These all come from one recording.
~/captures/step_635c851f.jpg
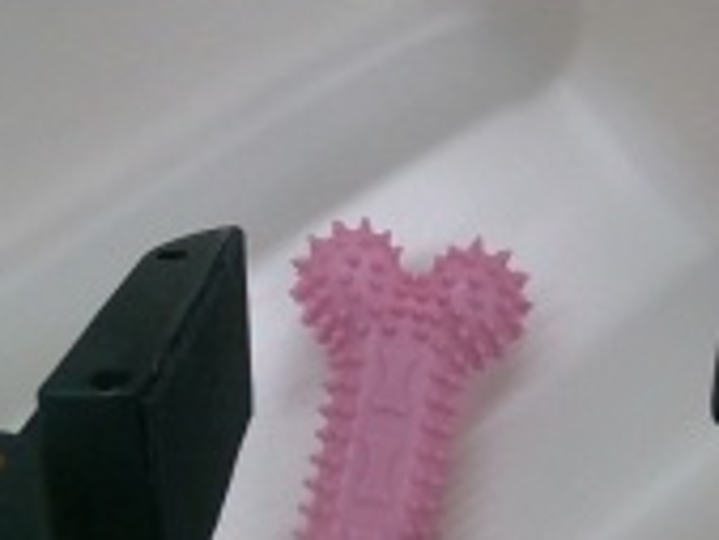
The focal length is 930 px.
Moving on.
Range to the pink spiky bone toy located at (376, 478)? 8.1 in
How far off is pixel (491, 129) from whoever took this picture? 10.3 in
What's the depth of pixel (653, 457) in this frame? 9.3 in
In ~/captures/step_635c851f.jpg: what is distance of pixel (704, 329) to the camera 9.5 in
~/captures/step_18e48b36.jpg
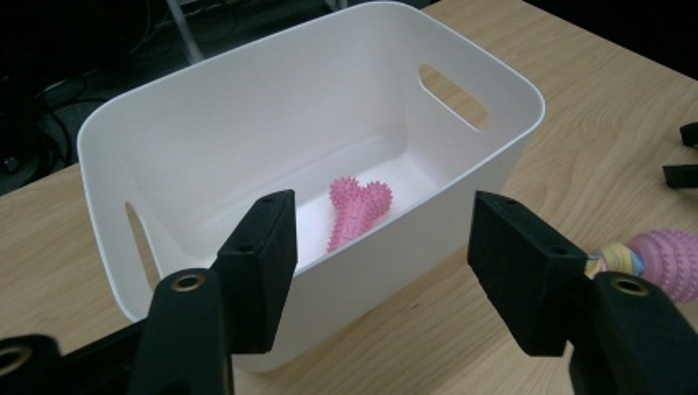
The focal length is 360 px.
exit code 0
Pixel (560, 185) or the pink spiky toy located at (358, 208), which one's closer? the pink spiky toy located at (358, 208)
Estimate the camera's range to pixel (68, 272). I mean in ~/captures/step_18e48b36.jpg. 13.0 in
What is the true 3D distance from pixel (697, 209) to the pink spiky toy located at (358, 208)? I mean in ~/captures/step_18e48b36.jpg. 12.7 in
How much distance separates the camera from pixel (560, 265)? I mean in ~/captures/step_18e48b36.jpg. 2.7 in
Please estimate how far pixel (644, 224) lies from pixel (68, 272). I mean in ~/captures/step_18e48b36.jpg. 21.1 in
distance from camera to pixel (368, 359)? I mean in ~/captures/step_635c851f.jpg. 8.4 in
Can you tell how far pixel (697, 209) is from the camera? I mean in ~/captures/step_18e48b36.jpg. 13.2 in
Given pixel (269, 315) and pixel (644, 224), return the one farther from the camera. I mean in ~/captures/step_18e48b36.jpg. pixel (644, 224)
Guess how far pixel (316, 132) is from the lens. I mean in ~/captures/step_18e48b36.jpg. 14.2 in
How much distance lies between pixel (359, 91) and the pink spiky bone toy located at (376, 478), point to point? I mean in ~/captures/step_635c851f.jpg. 4.5 in
